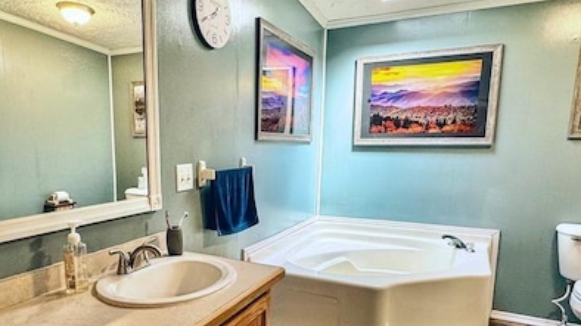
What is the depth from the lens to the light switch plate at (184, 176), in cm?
182.0
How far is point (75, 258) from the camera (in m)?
1.24
